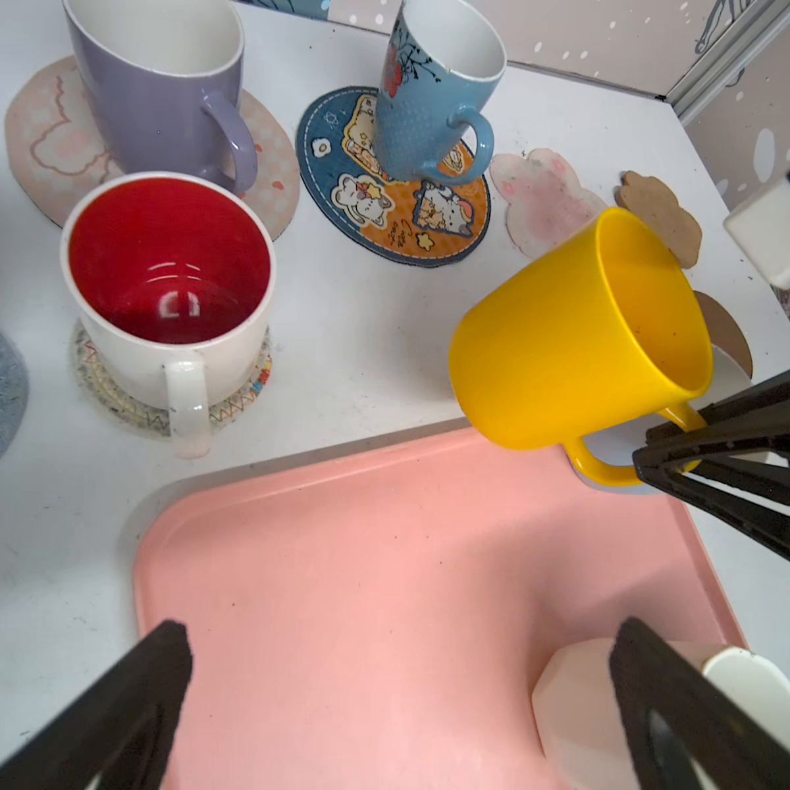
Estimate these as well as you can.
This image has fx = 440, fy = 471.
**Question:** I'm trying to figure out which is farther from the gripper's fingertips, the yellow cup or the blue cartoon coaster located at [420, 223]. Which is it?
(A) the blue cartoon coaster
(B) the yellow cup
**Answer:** (A) the blue cartoon coaster

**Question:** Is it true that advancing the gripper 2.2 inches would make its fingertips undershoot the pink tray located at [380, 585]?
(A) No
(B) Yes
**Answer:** (B) Yes

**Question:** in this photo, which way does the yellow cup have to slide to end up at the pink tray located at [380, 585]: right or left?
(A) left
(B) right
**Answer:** (A) left

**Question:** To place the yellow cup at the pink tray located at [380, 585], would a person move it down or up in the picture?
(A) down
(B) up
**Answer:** (A) down

